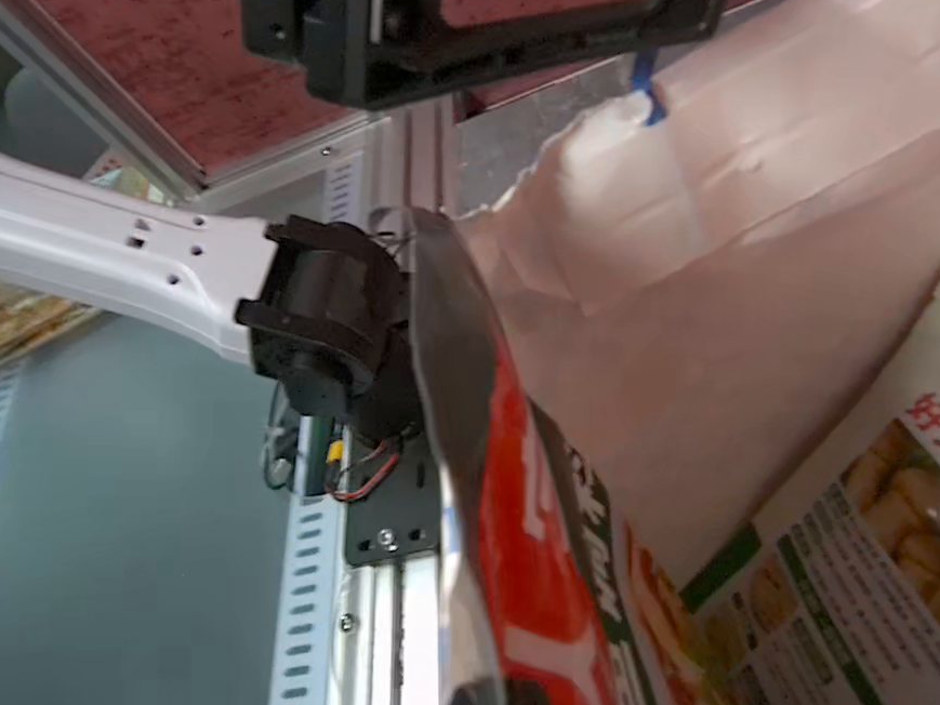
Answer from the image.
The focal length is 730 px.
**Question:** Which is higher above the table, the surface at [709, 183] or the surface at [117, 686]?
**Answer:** the surface at [709, 183]

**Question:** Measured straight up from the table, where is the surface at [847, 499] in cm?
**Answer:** around 11 cm

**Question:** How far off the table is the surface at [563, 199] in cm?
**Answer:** around 26 cm

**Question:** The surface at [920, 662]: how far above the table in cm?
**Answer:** around 11 cm

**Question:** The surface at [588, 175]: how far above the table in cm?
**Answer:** around 26 cm

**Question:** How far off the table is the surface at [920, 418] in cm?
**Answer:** around 13 cm

